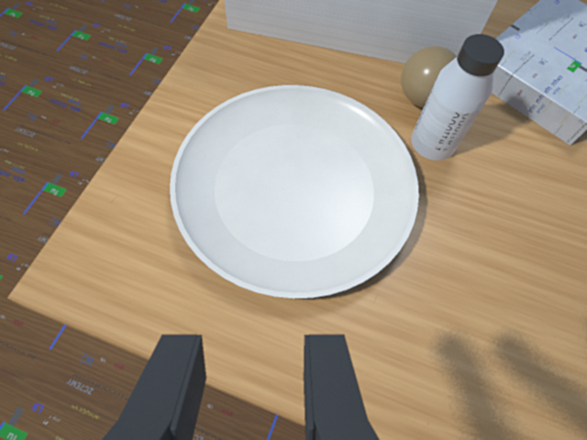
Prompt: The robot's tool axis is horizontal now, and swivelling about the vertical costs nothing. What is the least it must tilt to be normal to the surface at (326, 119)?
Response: 70 degrees

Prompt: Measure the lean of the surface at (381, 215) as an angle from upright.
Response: 70 degrees

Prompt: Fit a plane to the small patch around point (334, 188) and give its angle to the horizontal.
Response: 0 degrees

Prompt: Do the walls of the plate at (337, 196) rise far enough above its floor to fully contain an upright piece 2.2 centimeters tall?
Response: no

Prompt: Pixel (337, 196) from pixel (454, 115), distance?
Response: 11.5 centimeters

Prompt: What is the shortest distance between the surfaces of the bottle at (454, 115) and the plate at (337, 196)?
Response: 1.9 centimeters

